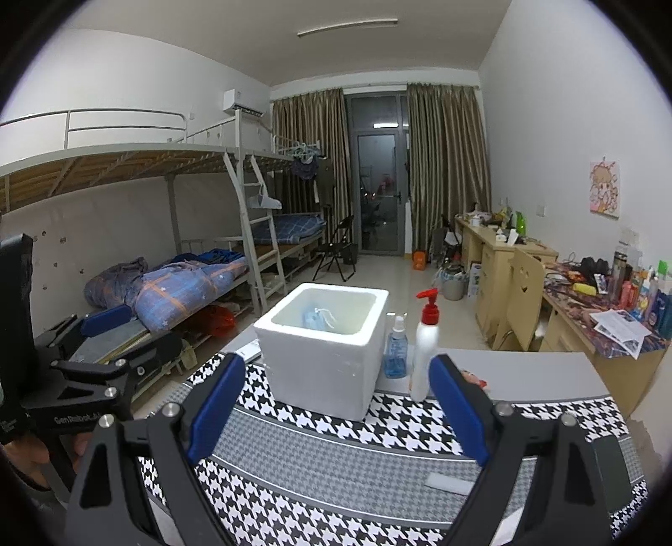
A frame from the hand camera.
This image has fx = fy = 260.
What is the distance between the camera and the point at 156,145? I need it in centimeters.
104 centimeters.
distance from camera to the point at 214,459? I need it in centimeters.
29 centimeters.
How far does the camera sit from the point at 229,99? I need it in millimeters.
2501 millimeters.
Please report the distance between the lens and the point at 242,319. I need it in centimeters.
224 centimeters.
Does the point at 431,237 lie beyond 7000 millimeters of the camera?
No.
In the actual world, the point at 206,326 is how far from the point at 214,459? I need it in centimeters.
172 centimeters.
